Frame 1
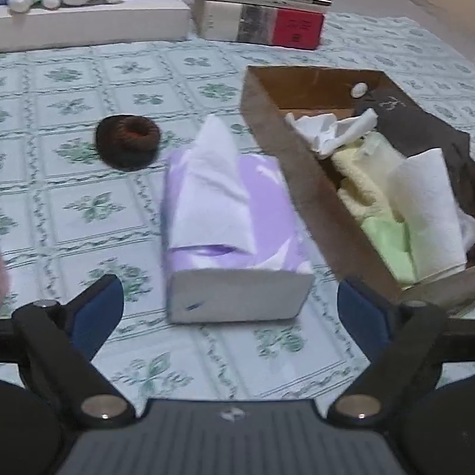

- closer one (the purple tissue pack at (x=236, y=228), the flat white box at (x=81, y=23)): the purple tissue pack
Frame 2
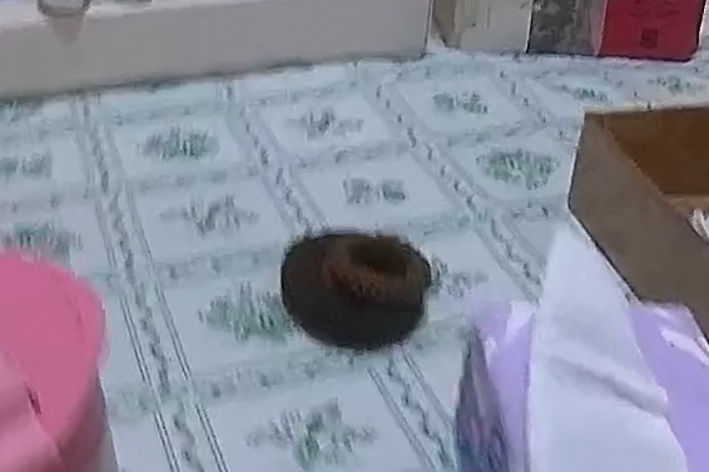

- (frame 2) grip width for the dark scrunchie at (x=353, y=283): 0.074 m
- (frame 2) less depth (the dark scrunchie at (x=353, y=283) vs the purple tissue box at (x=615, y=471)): the purple tissue box
